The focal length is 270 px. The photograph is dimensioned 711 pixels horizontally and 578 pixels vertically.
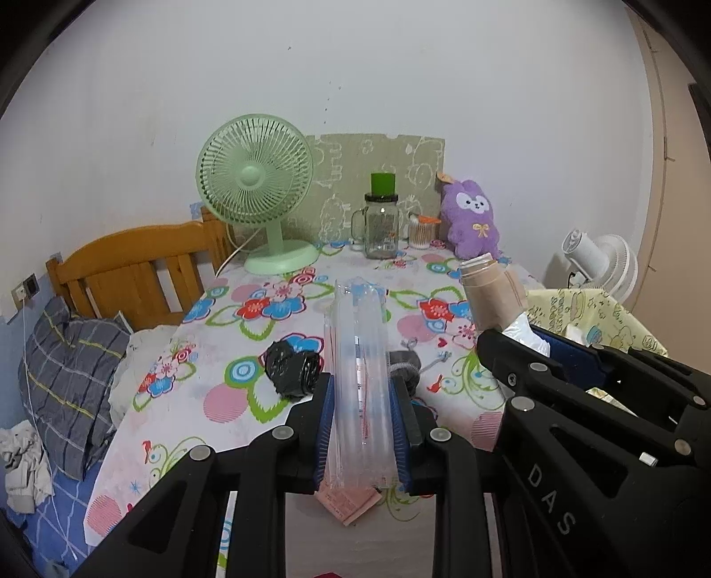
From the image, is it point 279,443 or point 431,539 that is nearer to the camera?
point 279,443

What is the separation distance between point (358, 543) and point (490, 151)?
2.740ft

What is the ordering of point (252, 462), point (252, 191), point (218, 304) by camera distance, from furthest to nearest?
point (218, 304), point (252, 191), point (252, 462)

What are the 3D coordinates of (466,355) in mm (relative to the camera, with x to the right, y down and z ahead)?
(139, 56, 332)

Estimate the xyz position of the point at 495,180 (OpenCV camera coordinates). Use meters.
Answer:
(0.384, -0.367, 0.637)

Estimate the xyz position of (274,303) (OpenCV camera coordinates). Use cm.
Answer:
(-14.2, -1.4, 45.0)

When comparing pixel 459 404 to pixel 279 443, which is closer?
pixel 279 443

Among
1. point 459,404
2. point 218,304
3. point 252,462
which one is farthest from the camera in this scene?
point 218,304

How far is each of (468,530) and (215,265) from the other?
769mm

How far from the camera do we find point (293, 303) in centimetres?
44.6

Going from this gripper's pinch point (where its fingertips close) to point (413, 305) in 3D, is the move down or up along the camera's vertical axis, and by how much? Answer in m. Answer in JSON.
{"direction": "up", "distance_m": 0.044}

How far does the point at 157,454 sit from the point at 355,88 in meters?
0.773

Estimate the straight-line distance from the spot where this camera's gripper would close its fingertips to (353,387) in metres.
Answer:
0.019

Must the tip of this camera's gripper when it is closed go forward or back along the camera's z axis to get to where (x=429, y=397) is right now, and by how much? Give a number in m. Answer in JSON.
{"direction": "forward", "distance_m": 0.147}

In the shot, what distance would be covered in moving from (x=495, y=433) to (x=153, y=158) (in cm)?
93.2

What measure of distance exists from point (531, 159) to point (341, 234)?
615 millimetres

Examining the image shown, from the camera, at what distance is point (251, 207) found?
0.432 metres

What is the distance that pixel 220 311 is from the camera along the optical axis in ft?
1.409

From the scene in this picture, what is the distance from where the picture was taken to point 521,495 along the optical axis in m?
0.044

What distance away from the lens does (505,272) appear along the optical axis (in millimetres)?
114

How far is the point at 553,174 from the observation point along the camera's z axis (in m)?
0.618

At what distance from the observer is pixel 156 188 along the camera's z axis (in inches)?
21.86

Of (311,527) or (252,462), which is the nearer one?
(252,462)

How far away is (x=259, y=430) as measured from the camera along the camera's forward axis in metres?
0.243

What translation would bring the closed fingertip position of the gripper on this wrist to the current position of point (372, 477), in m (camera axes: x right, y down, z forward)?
(0.006, 0.034, -0.032)

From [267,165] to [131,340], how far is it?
0.567 metres

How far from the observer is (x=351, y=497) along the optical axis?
7.12 inches
